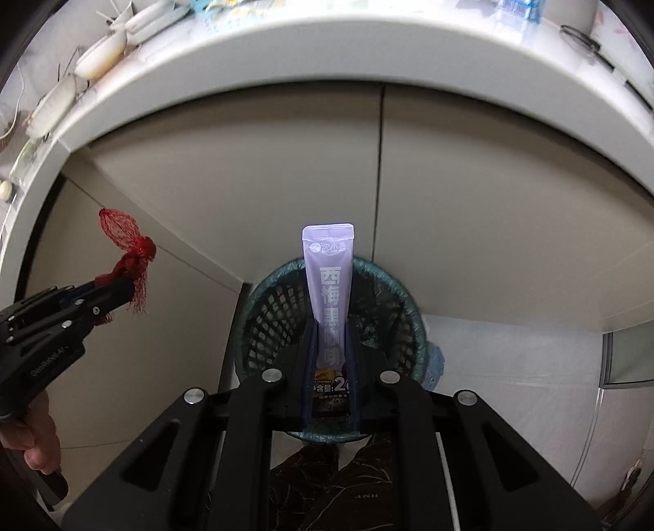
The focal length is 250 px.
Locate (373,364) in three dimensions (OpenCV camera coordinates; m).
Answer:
(0.015, 0.036, 0.086)

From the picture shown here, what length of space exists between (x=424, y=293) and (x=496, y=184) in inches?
14.32

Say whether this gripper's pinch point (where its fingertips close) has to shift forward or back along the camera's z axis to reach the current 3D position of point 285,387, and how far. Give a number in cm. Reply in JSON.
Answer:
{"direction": "back", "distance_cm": 5.5}

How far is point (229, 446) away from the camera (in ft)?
0.15

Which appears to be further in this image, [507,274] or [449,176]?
[507,274]

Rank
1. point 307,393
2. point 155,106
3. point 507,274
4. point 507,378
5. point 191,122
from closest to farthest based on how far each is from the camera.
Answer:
point 307,393 → point 155,106 → point 191,122 → point 507,274 → point 507,378

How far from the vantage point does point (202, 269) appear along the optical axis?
611 millimetres

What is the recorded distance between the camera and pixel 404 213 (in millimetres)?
256

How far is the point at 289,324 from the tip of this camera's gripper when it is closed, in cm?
39.3

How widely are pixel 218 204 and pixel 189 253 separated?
0.31 m

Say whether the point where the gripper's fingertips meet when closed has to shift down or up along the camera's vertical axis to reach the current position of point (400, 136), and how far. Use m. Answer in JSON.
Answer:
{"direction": "up", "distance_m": 0.131}

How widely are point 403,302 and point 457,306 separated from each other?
0.29 metres

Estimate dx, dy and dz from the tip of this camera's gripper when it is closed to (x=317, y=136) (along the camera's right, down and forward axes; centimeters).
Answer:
(-1.4, -13.9, 5.1)

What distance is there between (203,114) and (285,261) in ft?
1.17

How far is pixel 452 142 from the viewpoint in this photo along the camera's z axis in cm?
15.2

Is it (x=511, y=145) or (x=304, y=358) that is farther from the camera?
(x=511, y=145)

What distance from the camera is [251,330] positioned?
0.37m

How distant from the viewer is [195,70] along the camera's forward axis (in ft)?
0.34

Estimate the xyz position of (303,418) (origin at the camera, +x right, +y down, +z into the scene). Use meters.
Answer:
(-0.009, 0.044, 0.063)

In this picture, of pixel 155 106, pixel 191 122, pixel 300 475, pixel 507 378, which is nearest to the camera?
pixel 155 106

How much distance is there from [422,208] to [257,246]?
1.031 feet

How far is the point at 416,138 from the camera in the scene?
160 millimetres

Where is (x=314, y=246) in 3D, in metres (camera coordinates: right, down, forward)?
(-0.010, -0.011, 0.133)

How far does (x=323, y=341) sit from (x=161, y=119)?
0.785ft

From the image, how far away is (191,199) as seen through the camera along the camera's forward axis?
31.9 cm

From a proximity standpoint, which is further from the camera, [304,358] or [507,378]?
[507,378]

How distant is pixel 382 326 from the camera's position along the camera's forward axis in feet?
1.42
